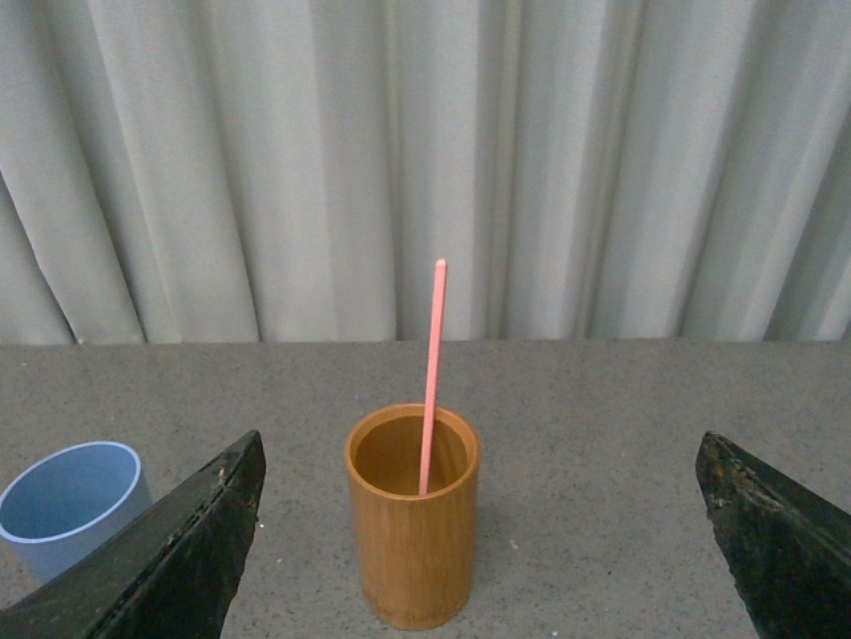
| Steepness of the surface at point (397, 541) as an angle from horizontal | 89° |
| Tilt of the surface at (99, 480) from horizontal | 85° |
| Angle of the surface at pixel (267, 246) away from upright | 5° |
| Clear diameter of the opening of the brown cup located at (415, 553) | 8 cm |
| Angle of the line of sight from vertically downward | 60° |
